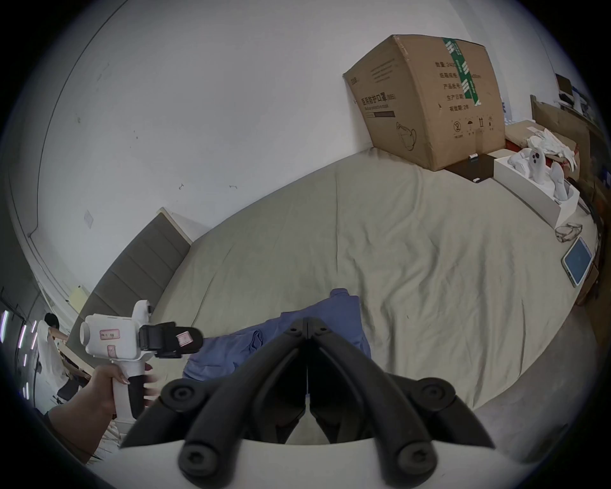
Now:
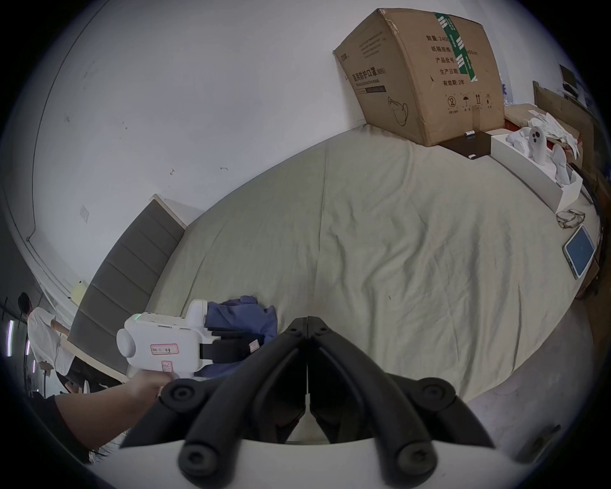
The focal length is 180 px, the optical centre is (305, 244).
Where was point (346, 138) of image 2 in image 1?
[354, 161]
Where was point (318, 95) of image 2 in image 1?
[328, 118]
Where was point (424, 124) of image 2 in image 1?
[432, 149]
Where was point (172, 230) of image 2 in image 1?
[178, 245]
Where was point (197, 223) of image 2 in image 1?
[203, 239]
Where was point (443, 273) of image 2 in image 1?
[455, 292]
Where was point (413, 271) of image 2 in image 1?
[427, 292]
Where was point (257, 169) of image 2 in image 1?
[266, 189]
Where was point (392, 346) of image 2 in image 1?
[412, 361]
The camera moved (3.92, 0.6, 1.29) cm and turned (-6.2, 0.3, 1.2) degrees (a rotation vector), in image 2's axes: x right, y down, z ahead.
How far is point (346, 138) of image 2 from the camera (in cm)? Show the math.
Same point in image 1: (354, 161)
Lens distortion: too large to triangulate
Depth by eye ≈ 83.2 cm
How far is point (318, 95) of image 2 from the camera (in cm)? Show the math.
Same point in image 1: (328, 118)
Lens distortion: too large to triangulate
Depth by eye ≈ 79.1 cm
